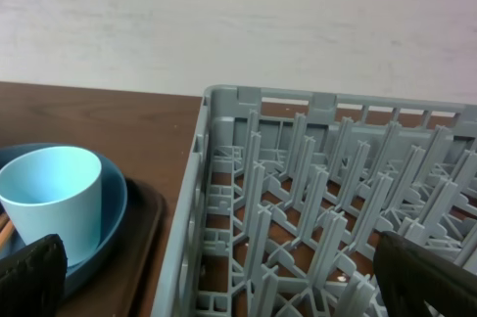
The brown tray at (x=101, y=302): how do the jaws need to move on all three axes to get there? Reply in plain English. Your fingertips get to the brown tray if you move the hand 8.8 cm to the left, 14.4 cm down and 10.1 cm forward.
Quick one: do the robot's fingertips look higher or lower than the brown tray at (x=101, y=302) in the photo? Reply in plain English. The robot's fingertips are higher in the photo.
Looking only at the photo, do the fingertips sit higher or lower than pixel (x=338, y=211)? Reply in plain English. The fingertips are lower in the photo.
